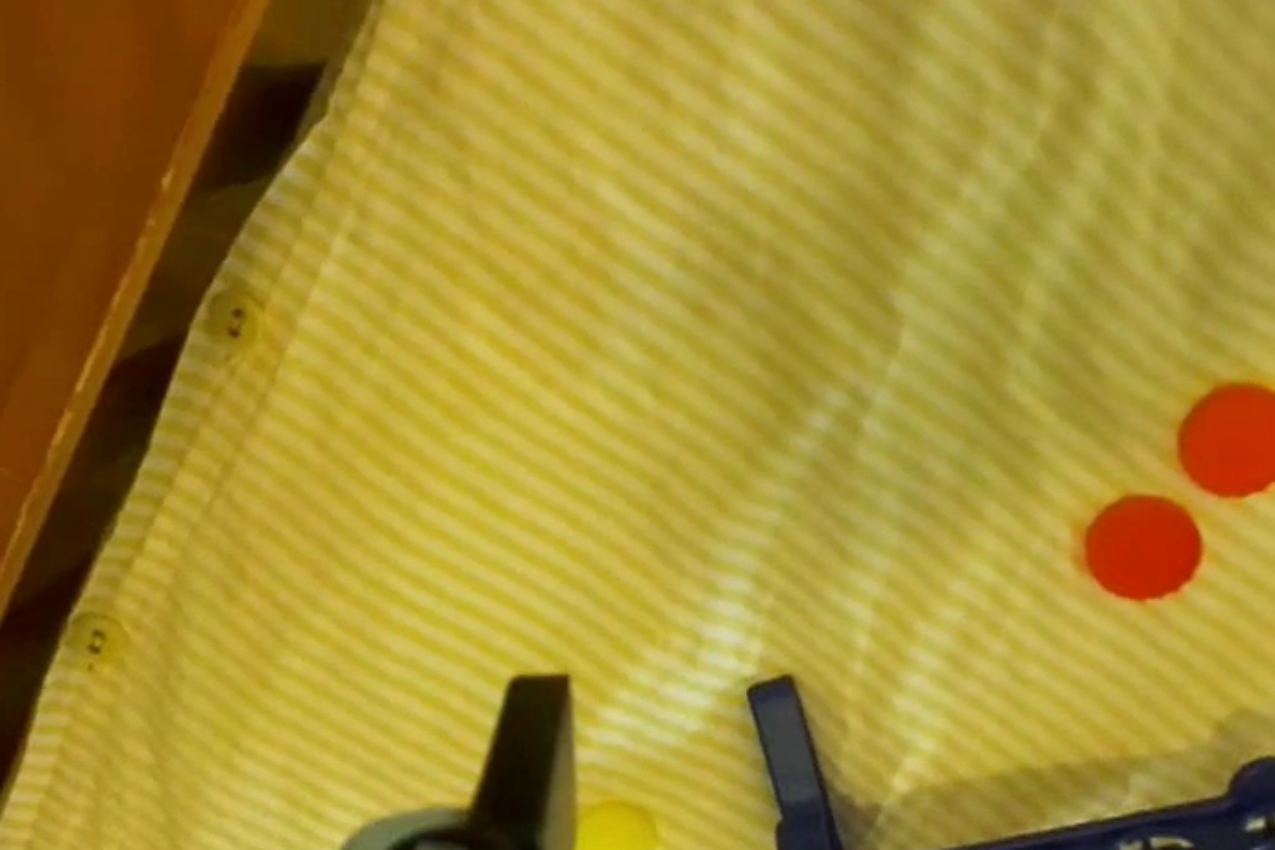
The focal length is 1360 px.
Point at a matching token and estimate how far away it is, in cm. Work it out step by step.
Pixel: (1240, 440)
Edges: (1239, 383), (1239, 497)
Size in pixels = 497 - 383 = 114 px
True size ≈ 3.3 cm
Distance = focal length * true size / size in pixels = 1360 * 3.3 / 114 = 39.4 cm
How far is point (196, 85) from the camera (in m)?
0.26
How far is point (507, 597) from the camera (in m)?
0.40
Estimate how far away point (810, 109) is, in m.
0.34
